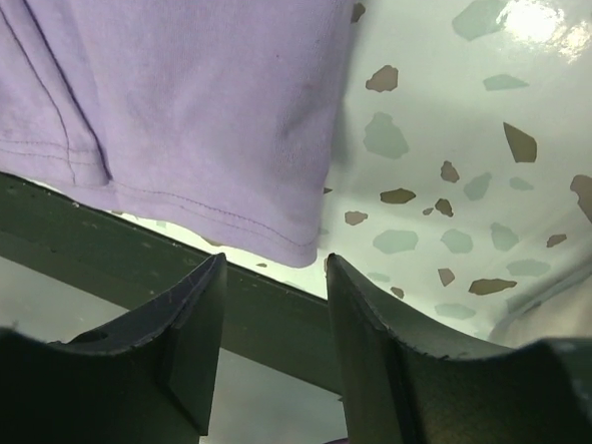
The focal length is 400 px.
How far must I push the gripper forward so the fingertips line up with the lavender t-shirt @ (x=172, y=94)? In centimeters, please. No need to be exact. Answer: approximately 5cm
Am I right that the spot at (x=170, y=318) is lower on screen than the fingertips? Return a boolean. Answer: true
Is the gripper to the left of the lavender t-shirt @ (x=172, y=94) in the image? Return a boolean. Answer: false
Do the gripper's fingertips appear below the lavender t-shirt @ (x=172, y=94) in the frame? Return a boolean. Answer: true
